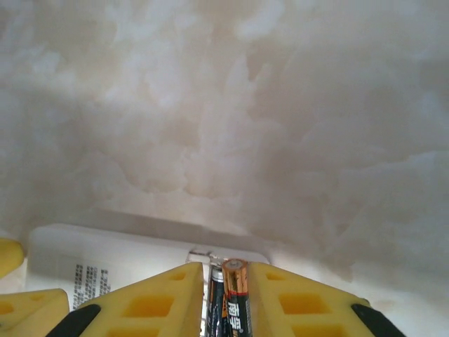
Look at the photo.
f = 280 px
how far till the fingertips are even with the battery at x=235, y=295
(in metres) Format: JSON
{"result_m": 0.010}

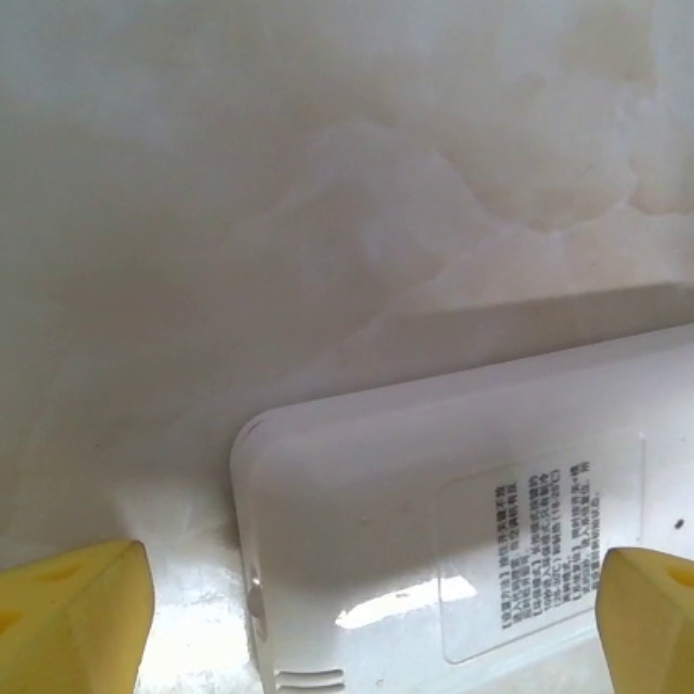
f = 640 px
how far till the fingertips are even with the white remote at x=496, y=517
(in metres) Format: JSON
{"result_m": 0.010}

